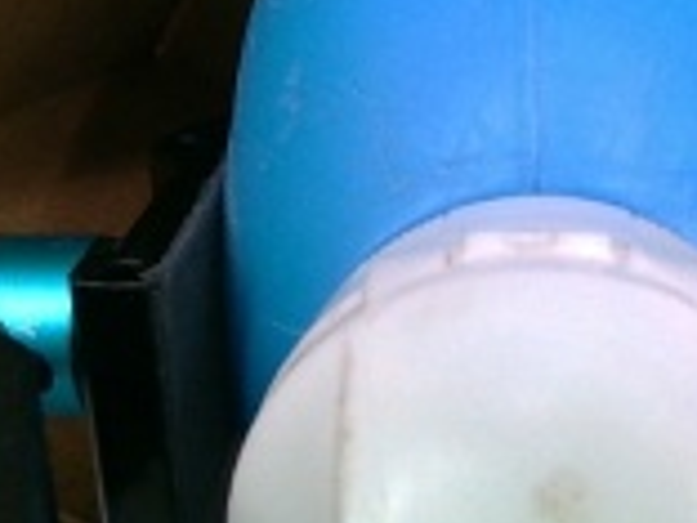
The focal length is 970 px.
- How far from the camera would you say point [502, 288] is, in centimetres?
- 6 centimeters
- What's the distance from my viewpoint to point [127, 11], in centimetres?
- 20 centimeters
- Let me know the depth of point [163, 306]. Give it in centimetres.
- 8 centimeters
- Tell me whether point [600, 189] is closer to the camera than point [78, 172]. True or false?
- True
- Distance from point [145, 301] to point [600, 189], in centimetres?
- 4 centimeters
